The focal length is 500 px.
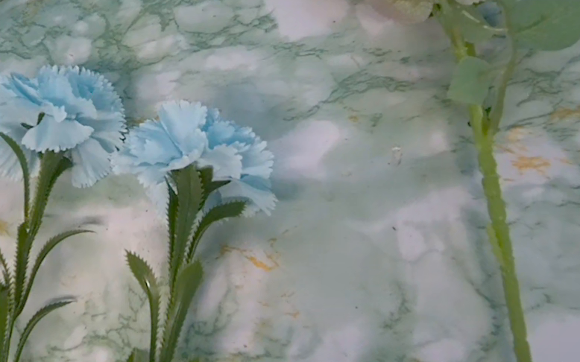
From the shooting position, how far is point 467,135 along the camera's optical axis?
25.9 centimetres

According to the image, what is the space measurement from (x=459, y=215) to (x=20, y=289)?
7.82 inches

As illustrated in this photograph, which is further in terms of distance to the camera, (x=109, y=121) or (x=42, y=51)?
(x=42, y=51)

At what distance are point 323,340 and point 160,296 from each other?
7.2cm

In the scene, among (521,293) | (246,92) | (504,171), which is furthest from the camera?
(246,92)

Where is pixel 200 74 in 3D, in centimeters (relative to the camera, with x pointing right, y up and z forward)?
(-5.0, 5.7, 27.7)

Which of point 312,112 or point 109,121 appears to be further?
point 312,112

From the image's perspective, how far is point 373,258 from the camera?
235 mm

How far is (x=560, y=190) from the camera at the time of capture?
0.811ft

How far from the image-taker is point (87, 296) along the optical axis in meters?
0.23

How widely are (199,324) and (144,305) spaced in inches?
1.06

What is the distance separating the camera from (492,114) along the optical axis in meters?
0.25

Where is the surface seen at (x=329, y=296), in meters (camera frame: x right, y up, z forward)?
(0.014, -0.046, 0.229)

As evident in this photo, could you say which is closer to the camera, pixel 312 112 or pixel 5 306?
pixel 5 306

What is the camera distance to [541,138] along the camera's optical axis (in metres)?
0.26

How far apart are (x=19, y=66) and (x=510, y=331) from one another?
0.932ft

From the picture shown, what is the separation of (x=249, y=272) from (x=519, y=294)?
0.334 ft

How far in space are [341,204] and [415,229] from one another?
0.03 metres

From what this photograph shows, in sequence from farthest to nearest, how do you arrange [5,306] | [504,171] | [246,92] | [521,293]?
[246,92], [504,171], [521,293], [5,306]

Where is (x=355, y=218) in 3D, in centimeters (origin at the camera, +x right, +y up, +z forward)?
(2.6, -1.5, 24.3)

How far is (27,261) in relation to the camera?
21.7 cm

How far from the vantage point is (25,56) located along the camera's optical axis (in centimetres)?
28.8

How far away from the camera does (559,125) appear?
10.21 inches
